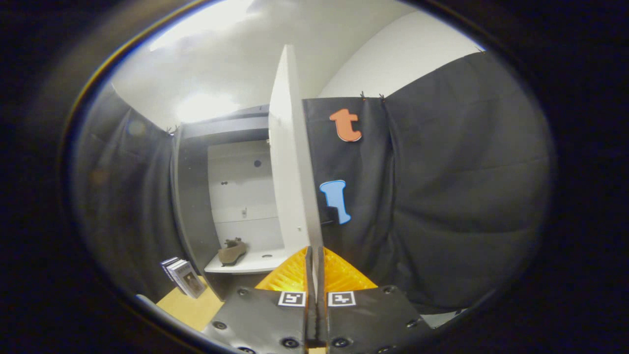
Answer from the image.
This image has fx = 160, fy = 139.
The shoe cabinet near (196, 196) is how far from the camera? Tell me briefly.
The depth of the shoe cabinet near (196, 196) is 52.2 cm.

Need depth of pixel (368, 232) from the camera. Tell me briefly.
Looking through the camera, pixel (368, 232) is about 101.7 cm away.

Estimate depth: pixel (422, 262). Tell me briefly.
The camera depth at pixel (422, 262) is 74.9 cm.

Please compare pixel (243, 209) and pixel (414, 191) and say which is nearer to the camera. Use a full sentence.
In this photo, of pixel (243, 209) and pixel (414, 191), the one closer to the camera is pixel (243, 209).

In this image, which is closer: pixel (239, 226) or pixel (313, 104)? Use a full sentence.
In the depth comparison of pixel (239, 226) and pixel (313, 104), the closer one is pixel (239, 226).

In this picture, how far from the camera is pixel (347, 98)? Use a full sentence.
As far as I can tell, pixel (347, 98) is 108.7 cm from the camera.

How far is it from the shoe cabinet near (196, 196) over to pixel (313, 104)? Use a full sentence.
Pixel (313, 104) lies at a distance from the shoe cabinet near (196, 196) of about 102.0 cm.

